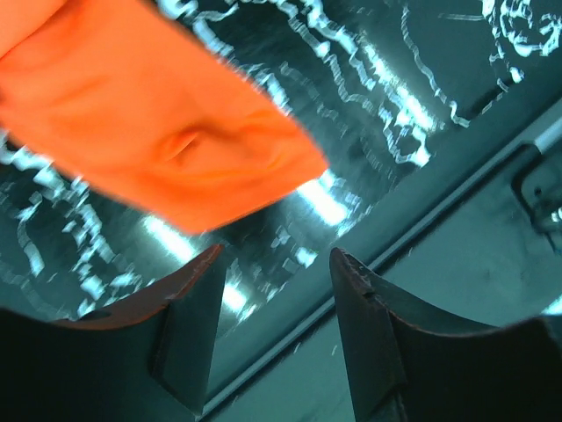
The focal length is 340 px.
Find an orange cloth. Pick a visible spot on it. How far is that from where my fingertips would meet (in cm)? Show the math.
Where the fingertips would meet: at (277, 258), depth ~ 14.9 cm
Orange cloth: at (110, 91), depth ~ 18.9 cm
Ahead = object depth - fingertip depth = 18.9 - 14.9 = 4.0 cm
Right of the fingertips ~ -9.4 cm
Down from the fingertips ~ -8.7 cm
Straight-line distance = sqrt(ahead**2 + right**2 + down**2) = sqrt(4.0**2 + (-9.4)**2 + (-8.7)**2) = 13.4 cm
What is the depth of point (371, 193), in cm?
23.6
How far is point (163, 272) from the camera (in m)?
0.228
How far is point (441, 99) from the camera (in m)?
0.228
